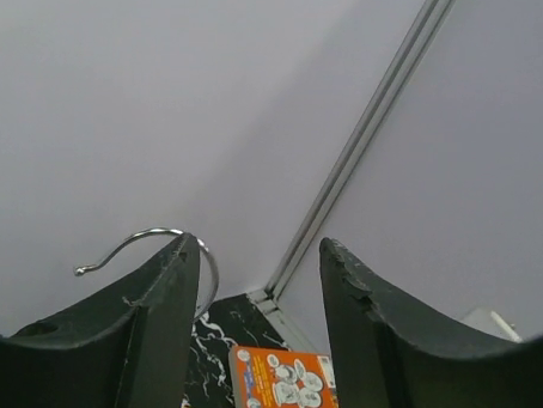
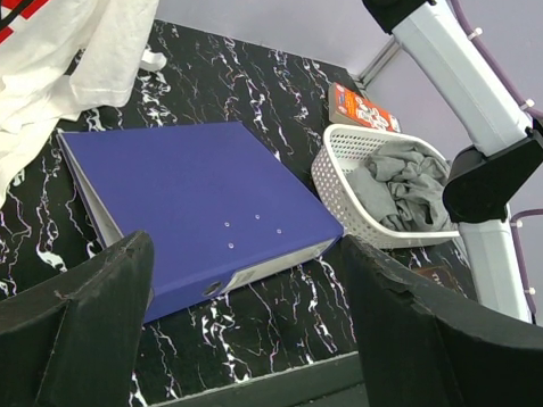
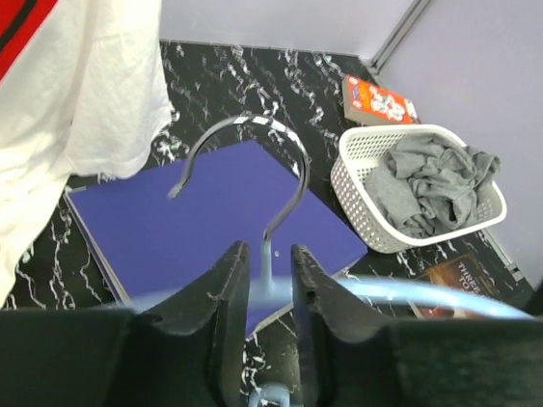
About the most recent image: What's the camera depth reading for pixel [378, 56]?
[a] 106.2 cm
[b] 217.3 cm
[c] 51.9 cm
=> a
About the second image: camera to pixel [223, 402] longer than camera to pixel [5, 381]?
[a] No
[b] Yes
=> b
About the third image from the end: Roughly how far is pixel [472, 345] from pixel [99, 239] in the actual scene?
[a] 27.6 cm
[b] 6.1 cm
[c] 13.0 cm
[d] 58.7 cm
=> d
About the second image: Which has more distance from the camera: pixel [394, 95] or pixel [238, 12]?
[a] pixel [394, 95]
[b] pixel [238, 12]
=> a
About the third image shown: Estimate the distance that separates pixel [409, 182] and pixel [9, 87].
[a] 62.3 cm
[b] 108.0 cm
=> a
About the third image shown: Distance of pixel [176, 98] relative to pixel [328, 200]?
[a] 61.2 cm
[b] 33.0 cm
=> b
